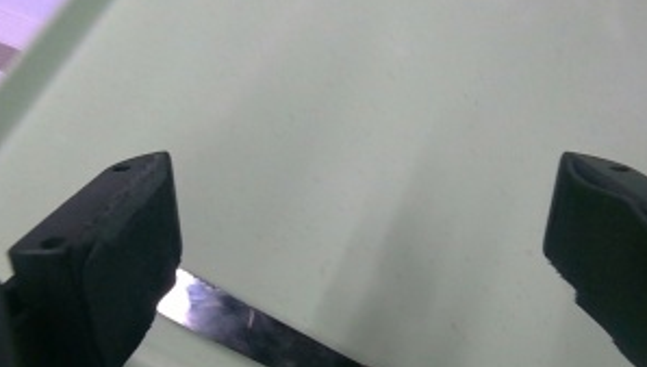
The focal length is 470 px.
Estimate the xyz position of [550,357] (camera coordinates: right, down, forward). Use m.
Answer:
(0.075, 0.057, 0.151)

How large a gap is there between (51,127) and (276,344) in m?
0.120

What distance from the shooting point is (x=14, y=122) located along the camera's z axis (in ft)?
0.590

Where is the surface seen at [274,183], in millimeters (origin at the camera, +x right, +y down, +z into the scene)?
(-18, 0, 174)

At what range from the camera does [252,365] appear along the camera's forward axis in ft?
0.493

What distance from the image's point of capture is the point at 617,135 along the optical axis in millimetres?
182

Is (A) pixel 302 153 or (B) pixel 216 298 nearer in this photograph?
(B) pixel 216 298

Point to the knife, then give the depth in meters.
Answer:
[307,355], 0.151 meters

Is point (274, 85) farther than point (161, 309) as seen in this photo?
Yes

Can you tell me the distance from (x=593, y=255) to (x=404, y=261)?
8.2 centimetres

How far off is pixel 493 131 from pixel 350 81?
6.0 centimetres

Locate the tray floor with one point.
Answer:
(435,100)

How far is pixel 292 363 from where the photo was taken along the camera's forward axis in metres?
0.150

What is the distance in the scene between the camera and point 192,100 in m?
0.187

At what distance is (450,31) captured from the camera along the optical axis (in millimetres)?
201

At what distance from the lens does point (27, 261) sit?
0.066m

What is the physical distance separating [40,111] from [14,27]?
5.1 cm

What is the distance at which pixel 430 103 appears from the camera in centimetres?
18.8

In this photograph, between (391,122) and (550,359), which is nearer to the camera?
(550,359)
